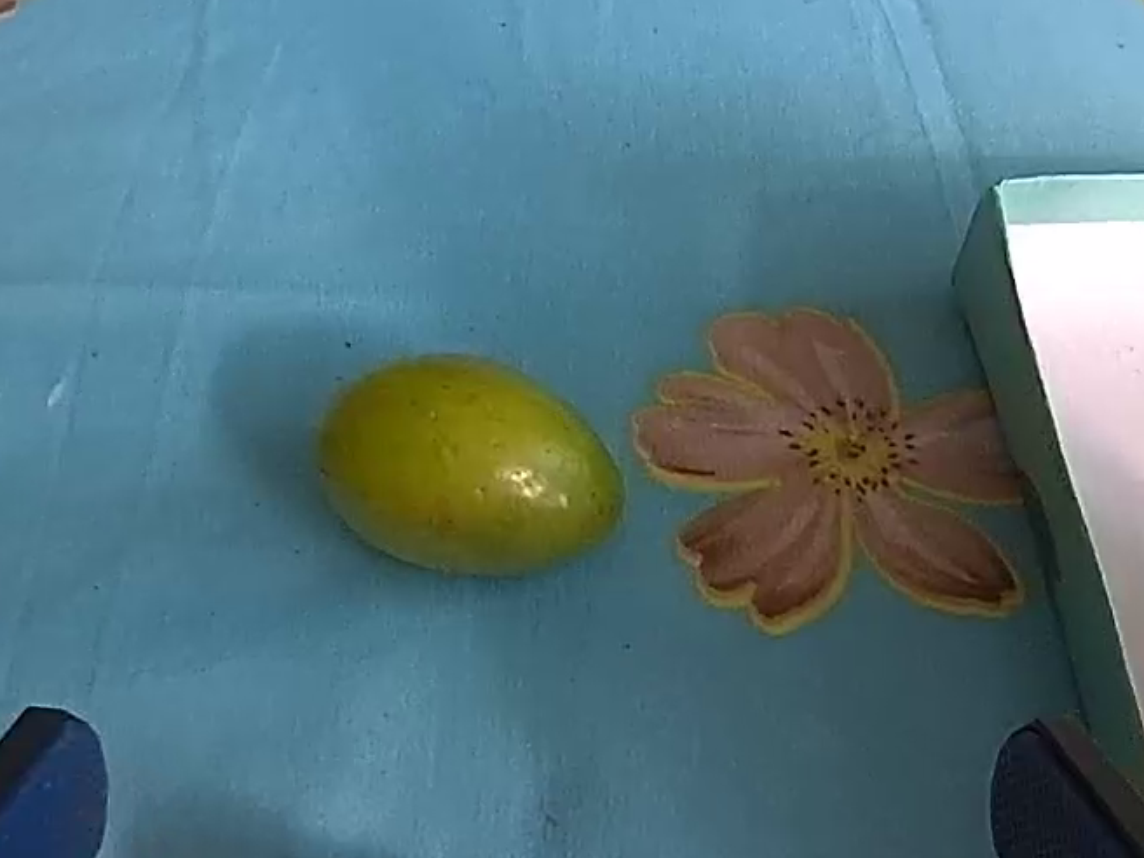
(1) Check this for me: is the green mango narrower than 0.7 in?
Solution: no
(2) To get to the floral cloth at column 349, row 154, what vertical direction in the photo does the green mango need to move in?
Solution: up
